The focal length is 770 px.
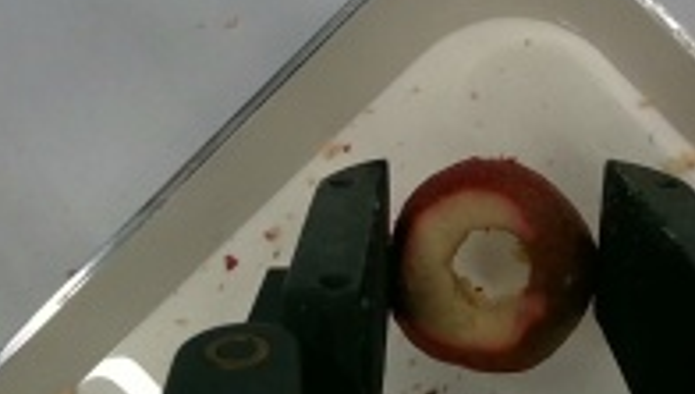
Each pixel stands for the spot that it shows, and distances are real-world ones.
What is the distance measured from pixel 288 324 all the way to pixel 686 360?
0.038 metres

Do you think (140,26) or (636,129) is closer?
(636,129)

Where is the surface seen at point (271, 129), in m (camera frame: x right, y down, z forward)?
(-0.012, -0.011, 0.131)

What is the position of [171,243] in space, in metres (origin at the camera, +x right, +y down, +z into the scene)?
(-0.030, 0.008, 0.138)

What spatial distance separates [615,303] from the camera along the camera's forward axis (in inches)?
3.55

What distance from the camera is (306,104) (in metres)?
0.130

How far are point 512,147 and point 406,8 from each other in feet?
0.095

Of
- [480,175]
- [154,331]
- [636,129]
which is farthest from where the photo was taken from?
[154,331]

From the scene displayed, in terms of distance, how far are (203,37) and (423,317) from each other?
0.281ft

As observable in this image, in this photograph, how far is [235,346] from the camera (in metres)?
0.070

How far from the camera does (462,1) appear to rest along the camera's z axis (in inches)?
4.92

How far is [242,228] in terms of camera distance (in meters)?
0.143

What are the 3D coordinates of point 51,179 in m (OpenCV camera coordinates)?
(-0.059, -0.004, 0.161)

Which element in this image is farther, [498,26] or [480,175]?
[498,26]

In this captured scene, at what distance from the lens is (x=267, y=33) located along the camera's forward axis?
14.6cm

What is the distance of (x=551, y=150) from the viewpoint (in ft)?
0.410

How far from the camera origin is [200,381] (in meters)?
0.065

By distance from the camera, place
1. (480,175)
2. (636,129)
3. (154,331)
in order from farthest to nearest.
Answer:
(154,331), (636,129), (480,175)

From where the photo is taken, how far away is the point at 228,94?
0.148 m

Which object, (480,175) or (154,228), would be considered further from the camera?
(154,228)

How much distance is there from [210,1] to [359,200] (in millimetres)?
76
